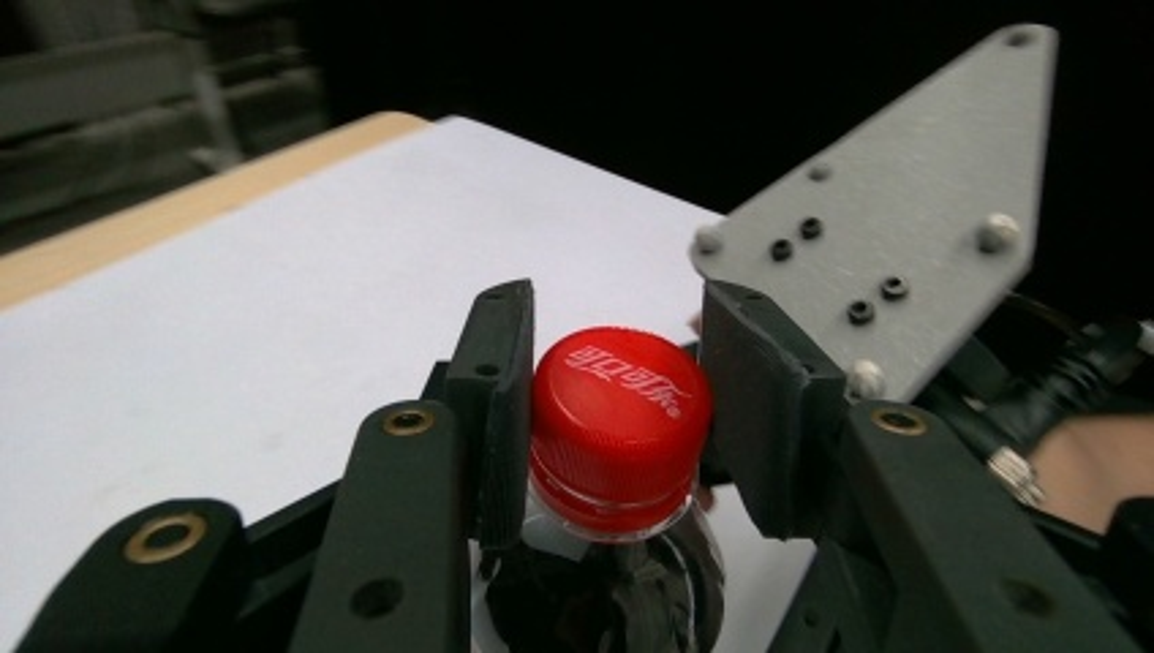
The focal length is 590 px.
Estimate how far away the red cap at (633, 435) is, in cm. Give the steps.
Actual size ≈ 2.7 cm
Edge pixels: (534, 411), (698, 452)
Size in pixels = √((698 - 534)² + (452 - 411)²) = 169 px
Depth = focal length · actual size / size in pixels = 590 · 2.7 / 169 = 9.4 cm
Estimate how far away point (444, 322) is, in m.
0.401
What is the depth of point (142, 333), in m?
0.369
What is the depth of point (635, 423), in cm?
9.2
